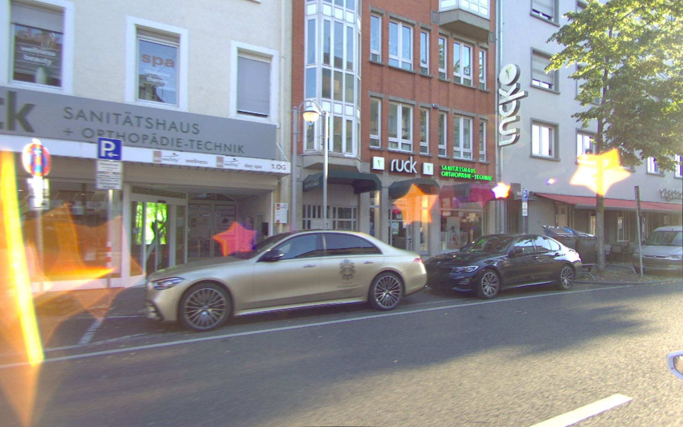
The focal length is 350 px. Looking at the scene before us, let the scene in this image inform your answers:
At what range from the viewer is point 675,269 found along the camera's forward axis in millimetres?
13298

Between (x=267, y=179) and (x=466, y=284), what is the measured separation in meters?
5.78

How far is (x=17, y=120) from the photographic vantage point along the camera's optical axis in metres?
6.79

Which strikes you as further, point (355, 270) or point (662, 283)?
point (662, 283)

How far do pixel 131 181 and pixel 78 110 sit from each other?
1.89m

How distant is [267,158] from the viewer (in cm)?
1026

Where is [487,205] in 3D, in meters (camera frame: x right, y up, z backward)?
(5.85, 0.43, -14.30)

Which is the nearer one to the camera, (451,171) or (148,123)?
(148,123)

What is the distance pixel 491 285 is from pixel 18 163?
34.4ft

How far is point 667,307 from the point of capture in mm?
6524

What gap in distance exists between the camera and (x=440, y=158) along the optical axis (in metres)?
13.3

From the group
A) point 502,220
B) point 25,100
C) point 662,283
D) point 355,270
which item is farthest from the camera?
point 502,220

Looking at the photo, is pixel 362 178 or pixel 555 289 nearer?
pixel 555 289

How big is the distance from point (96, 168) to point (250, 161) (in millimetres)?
3186

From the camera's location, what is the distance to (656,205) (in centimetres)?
1723

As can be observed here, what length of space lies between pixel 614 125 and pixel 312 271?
9.41 metres

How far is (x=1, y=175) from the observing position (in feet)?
24.8

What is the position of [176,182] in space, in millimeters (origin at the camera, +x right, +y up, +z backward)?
(-4339, 829, -9079)

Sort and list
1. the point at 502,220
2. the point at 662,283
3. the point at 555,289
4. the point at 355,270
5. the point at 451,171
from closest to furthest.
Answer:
1. the point at 355,270
2. the point at 555,289
3. the point at 662,283
4. the point at 451,171
5. the point at 502,220

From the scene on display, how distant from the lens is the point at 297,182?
1056cm

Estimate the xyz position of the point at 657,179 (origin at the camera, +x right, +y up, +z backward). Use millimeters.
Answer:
(18759, 2132, -20974)

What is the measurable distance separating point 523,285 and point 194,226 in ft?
39.6

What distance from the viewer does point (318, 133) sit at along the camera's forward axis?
1055 centimetres
